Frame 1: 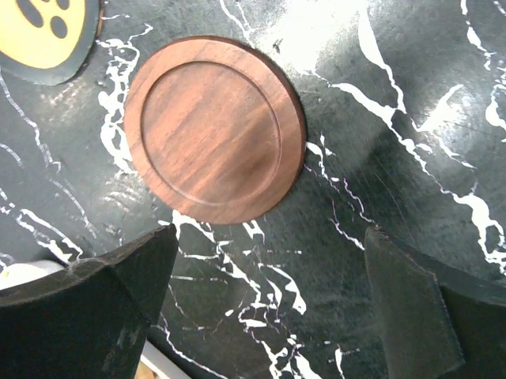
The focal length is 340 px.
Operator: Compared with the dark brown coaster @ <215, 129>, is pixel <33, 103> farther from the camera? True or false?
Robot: True
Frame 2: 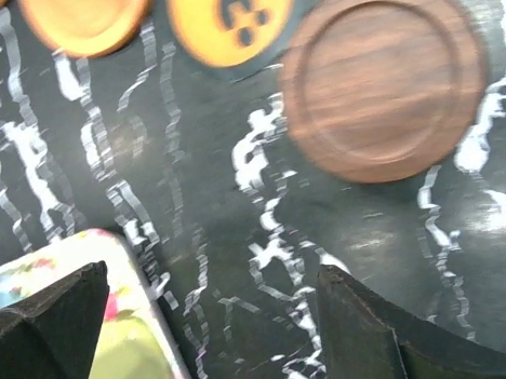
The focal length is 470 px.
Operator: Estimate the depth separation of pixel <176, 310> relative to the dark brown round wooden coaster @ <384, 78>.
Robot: 74 millimeters
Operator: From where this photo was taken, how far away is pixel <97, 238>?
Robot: 287 millimeters
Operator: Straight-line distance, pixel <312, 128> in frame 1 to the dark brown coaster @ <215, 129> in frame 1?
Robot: 45 millimeters
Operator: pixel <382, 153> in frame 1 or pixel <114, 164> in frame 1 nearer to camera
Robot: Pixel <382, 153> in frame 1
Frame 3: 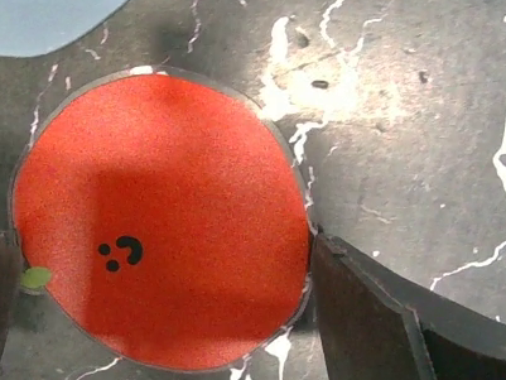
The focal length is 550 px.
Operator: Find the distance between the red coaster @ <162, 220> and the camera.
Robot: 143 millimeters
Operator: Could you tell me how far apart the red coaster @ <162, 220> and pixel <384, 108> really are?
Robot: 66 millimeters
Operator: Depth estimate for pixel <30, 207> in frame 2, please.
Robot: 316 millimeters
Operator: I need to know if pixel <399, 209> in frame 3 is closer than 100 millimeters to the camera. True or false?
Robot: False
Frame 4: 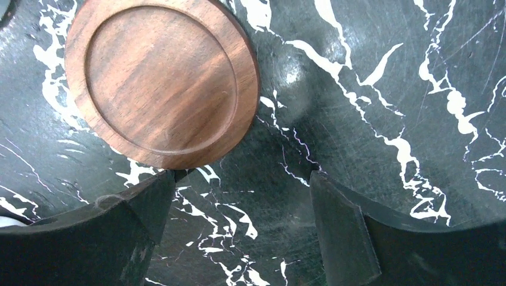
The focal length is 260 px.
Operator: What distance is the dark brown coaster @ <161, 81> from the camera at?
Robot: 121 millimeters
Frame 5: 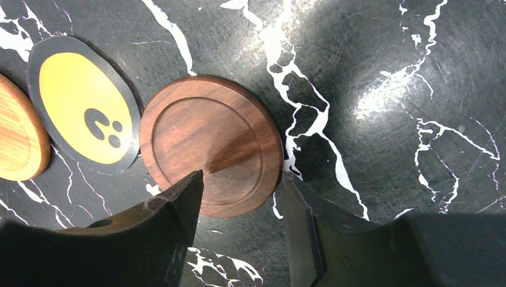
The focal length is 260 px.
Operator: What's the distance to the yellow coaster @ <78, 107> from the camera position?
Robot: 169 millimeters
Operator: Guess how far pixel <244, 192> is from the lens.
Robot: 156 millimeters
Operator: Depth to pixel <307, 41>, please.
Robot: 121 millimeters
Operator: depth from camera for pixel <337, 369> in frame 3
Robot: 128 millimeters
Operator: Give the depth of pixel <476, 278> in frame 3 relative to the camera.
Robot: 162 millimeters
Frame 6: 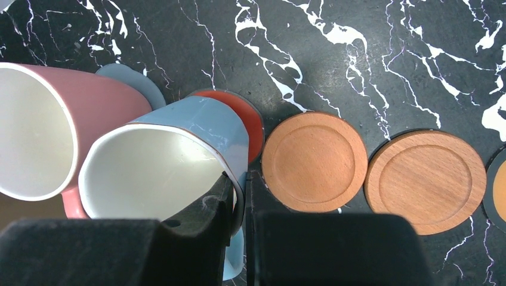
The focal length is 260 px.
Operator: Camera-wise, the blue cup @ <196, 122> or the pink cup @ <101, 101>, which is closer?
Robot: The blue cup
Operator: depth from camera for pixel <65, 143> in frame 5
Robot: 185 millimeters
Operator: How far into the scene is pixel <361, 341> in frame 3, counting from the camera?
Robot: 111 millimeters
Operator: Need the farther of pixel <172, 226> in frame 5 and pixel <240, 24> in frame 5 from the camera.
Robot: Pixel <240, 24> in frame 5
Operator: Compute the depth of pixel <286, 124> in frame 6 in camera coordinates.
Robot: 220 millimeters
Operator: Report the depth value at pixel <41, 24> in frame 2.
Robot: 274 millimeters
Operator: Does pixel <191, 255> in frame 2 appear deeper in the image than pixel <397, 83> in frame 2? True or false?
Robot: True
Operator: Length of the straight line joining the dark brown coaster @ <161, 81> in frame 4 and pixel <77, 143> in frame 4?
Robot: 65 millimeters
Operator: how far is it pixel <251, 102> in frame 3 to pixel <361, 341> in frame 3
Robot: 67 millimeters
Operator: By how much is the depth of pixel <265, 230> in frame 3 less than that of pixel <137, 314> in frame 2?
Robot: 147 millimeters
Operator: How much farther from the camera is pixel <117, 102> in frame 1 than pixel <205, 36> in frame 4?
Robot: 67 millimeters
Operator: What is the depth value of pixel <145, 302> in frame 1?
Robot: 121 millimeters
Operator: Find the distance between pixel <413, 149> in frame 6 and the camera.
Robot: 207 millimeters
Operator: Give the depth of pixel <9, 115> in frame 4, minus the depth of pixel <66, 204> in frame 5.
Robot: -80 millimeters
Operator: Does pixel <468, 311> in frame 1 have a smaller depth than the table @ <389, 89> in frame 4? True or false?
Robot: True
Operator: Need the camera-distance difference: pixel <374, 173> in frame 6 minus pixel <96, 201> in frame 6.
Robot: 80 millimeters
